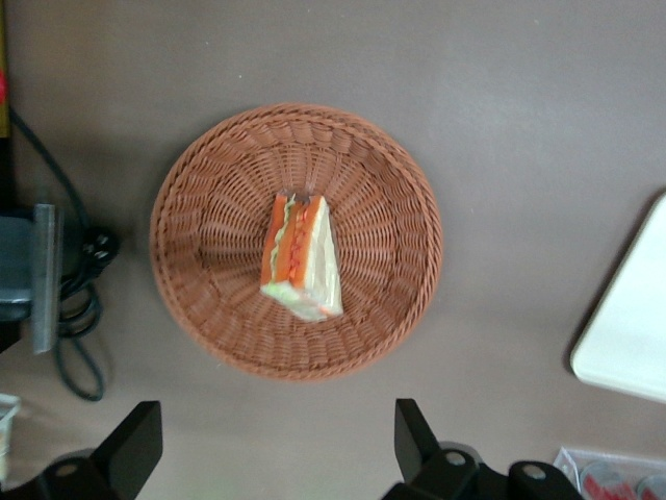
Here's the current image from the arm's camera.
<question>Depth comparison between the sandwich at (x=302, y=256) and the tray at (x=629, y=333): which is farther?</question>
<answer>the tray</answer>
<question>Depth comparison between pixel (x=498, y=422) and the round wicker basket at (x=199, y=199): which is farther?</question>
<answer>pixel (x=498, y=422)</answer>
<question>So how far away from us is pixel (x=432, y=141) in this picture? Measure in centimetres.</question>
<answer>42.8 centimetres</answer>
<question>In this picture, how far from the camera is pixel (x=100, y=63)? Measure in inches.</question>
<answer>15.3 inches</answer>
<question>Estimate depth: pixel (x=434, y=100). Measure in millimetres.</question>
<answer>415 millimetres</answer>
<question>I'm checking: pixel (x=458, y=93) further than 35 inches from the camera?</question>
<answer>no</answer>
